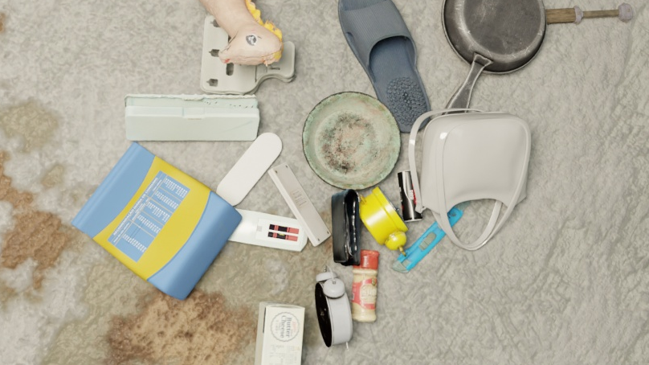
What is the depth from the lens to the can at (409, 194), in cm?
117.6
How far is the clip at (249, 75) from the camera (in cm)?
116.1
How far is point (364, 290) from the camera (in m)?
1.114
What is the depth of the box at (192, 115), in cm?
111.6
